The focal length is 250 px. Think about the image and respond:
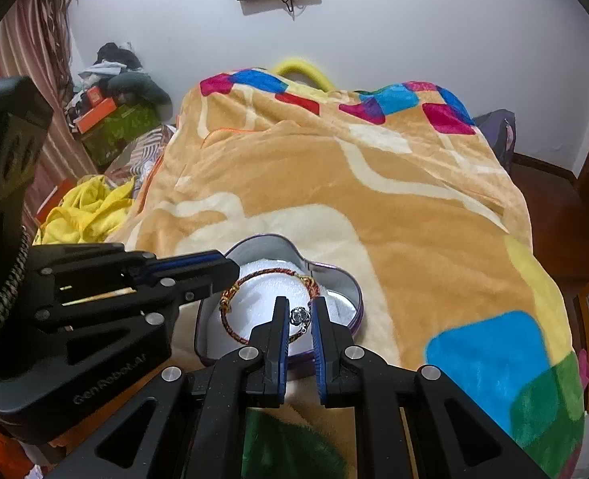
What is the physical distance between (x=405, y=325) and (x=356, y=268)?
0.184ft

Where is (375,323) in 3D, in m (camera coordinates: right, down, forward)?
(0.053, 0.054, 0.149)

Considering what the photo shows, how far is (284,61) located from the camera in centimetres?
108.7

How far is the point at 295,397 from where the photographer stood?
0.397ft

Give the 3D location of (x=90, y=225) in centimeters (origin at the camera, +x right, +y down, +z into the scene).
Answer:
(-44.7, -3.4, 40.6)

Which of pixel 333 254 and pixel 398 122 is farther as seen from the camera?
pixel 398 122

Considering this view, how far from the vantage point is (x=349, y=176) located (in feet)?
0.753

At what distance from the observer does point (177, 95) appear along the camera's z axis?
4.388 ft

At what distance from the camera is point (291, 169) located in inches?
9.60

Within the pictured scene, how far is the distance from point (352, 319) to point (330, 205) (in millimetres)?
113

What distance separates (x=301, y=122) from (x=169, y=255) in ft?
1.130

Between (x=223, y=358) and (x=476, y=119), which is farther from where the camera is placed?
(x=476, y=119)

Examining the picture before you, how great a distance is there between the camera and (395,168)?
0.785 feet

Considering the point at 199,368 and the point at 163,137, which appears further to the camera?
the point at 163,137

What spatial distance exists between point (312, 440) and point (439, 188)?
0.247m

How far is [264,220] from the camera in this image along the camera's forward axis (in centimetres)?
22.4

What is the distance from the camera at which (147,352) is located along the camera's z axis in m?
0.066

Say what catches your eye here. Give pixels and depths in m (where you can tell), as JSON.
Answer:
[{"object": "red braided bracelet", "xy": [264, 275]}, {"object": "purple heart-shaped tin", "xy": [346, 278], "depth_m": 0.145}, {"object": "orange plush blanket", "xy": [384, 187], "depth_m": 0.218}]
